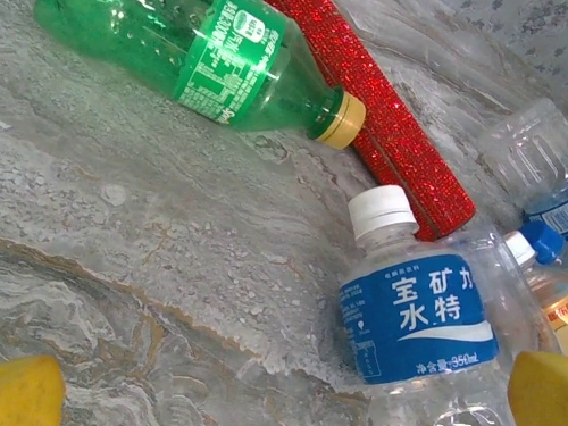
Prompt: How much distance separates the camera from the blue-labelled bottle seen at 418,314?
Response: 7.2 inches.

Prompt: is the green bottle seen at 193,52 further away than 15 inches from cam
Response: Nope.

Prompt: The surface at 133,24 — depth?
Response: 7.3 inches.

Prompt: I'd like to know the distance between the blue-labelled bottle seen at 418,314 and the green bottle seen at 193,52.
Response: 5.7 inches.

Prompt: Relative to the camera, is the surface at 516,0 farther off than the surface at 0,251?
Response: Yep.

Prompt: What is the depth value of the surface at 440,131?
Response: 14.0 inches.

